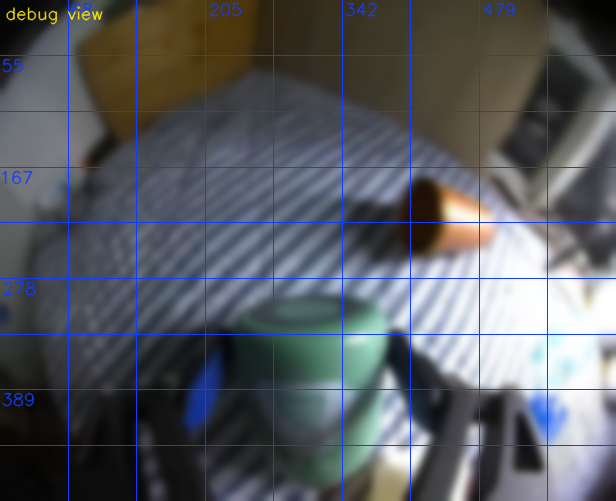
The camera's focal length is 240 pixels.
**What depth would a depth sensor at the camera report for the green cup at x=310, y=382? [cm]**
8.0

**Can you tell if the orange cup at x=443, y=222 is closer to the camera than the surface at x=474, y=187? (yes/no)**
yes

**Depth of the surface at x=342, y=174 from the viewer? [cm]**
26.7

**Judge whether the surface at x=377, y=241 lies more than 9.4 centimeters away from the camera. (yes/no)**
yes

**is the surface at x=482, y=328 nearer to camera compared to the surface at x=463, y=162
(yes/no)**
yes

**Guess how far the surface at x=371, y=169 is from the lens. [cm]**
27.5

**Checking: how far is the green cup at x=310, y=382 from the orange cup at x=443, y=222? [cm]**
16.1

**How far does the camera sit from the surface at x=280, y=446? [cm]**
8.6

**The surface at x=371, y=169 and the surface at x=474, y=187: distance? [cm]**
16.7

